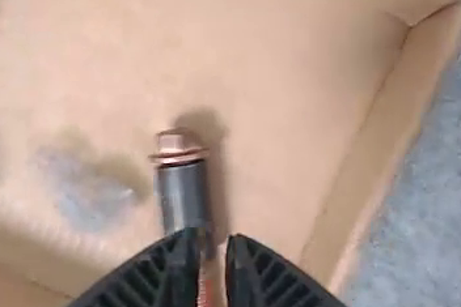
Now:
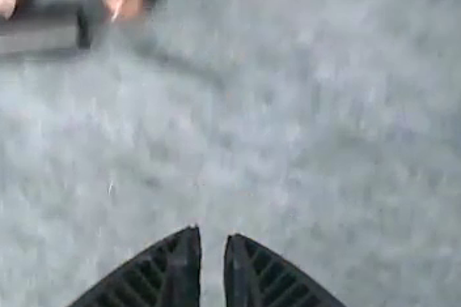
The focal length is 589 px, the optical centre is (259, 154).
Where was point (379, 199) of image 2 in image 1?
out of view
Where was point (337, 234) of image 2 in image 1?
out of view
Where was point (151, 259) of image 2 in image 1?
on the gripper
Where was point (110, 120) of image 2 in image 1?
out of view
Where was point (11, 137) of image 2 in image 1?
out of view
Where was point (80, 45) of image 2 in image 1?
out of view
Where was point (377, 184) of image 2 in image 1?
out of view
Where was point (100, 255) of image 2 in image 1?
out of view
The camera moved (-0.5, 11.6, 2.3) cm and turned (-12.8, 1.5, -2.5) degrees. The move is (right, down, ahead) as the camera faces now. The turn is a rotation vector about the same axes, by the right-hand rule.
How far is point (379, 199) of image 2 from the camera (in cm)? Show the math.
Same point in image 1: out of view, so can't triangulate
Depth ≈ 24.1 cm
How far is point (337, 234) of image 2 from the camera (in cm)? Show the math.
Same point in image 1: out of view, so can't triangulate
Depth ≈ 24.6 cm
